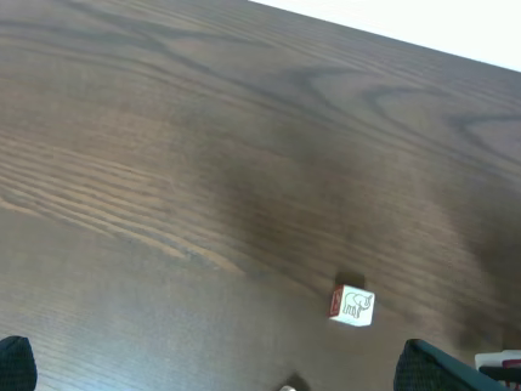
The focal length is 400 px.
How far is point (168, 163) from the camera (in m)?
0.430
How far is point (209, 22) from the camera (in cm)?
49.5
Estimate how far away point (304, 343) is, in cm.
37.9
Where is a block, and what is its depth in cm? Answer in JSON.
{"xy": [352, 301], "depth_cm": 36.4}
